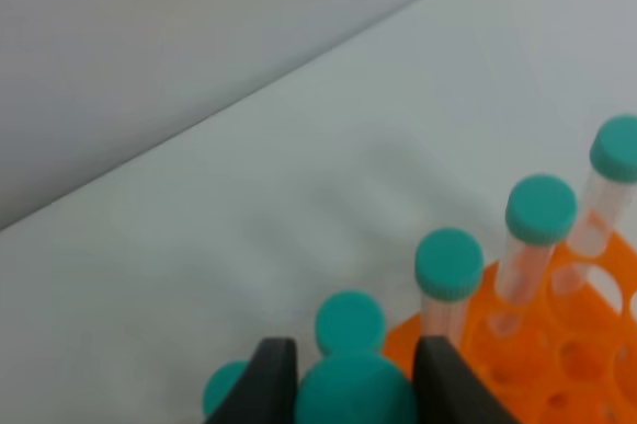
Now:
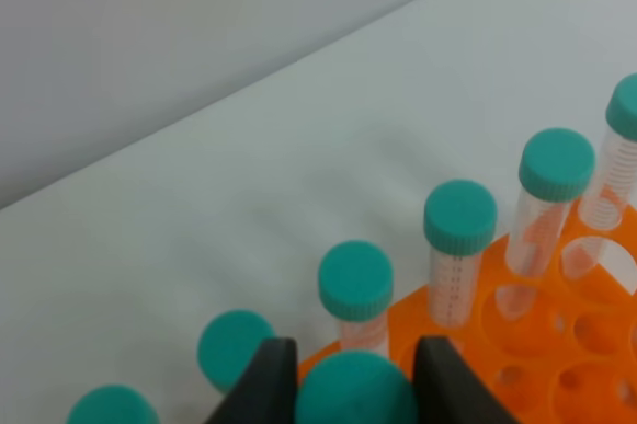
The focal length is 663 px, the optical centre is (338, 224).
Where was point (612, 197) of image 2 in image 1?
[598, 224]
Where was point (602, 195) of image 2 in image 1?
[589, 222]
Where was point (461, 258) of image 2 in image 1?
[449, 302]
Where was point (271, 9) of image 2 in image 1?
[266, 23]
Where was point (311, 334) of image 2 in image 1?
[311, 350]
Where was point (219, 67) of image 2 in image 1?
[217, 81]
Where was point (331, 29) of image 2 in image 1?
[326, 38]
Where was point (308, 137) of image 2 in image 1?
[305, 151]
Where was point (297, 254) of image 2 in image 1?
[296, 270]
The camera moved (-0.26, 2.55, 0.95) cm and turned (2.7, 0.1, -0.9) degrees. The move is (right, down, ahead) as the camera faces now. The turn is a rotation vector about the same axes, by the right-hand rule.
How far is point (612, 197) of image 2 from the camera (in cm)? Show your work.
Match in image 1: (598, 224)
Lens distortion: small
With the camera's turn undone = (598, 224) rotated by (-2.7, -0.1, 0.9) degrees = (597, 259)
Shift in y = 259 − 197 = 62 px
Pixels from centre = 259 − 224 = 35 px
Depth = (focal length × move down − pixels from centre × move ahead) ÷ shift = (663 × 2.55 − 35 × 0.95) ÷ 62 = (1690.65 − 33.25) ÷ 62 = 1657.4 ÷ 62 = 26.7 cm
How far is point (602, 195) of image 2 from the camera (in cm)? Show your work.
Match in image 1: (589, 222)
Lens distortion: small
With the camera's turn undone = (589, 222) rotated by (-2.7, -0.1, 0.9) degrees = (588, 257)
Shift in y = 257 − 195 = 62 px
Pixels from centre = 257 − 224 = 33 px
Depth = (focal length × move down − pixels from centre × move ahead) ÷ shift = (663 × 2.55 − 33 × 0.95) ÷ 62 = (1690.65 − 31.35) ÷ 62 = 1659.3 ÷ 62 = 26.8 cm
